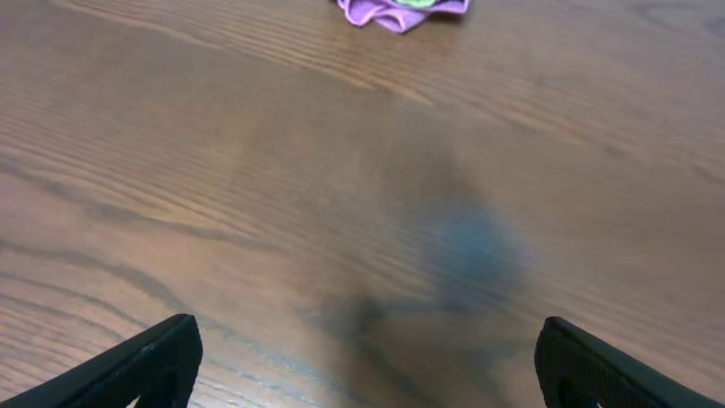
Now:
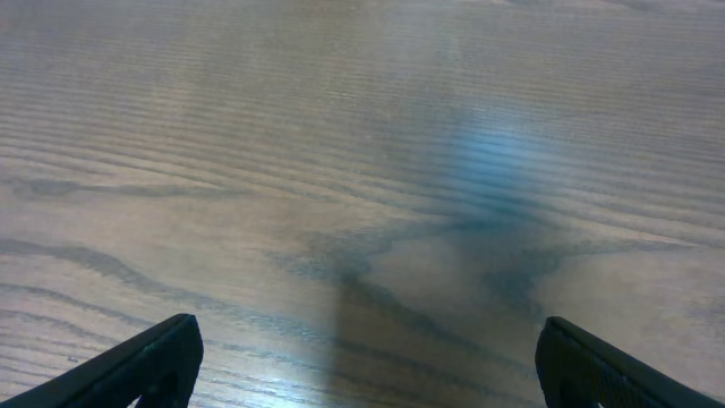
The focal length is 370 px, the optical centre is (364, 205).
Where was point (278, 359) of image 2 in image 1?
[284, 393]
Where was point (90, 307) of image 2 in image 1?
[135, 323]
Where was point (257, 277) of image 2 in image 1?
[277, 321]
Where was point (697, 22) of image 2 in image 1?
[648, 172]
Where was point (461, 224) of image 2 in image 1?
[445, 306]
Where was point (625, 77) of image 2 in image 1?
[589, 207]
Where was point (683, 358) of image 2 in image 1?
out of view
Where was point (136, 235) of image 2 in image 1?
[182, 267]
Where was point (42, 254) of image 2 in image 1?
[101, 269]
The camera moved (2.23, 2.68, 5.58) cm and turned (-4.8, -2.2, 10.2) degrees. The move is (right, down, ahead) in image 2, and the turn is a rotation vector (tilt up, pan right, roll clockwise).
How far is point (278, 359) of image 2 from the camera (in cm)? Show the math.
Same point in image 1: (284, 393)
Lens distortion: small
With the camera's turn undone = (284, 393) rotated by (4.8, 2.2, -10.2) degrees = (332, 364)
Parallax in x = 332 - 278 = 54 px
Pixels from centre = 332 - 364 = -32 px
Depth = (focal length * move right - pixels from centre * move ahead) / parallax = (370 * 2.23 - (-32) * 5.58) / 54 = (825.1 - (-178.56)) / 54 = 1003.66 / 54 = 18.6 cm
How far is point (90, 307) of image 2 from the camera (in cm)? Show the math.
Same point in image 1: (135, 323)
Lens distortion: small
With the camera's turn undone = (135, 323) rotated by (4.8, 2.2, -10.2) degrees = (180, 323)
Parallax in x = 180 - 90 = 90 px
Pixels from centre = 180 - 364 = -184 px
Depth = (focal length * move right - pixels from centre * move ahead) / parallax = (370 * 2.23 - (-184) * 5.58) / 90 = (825.1 - (-1026.72)) / 90 = 1851.82 / 90 = 20.6 cm
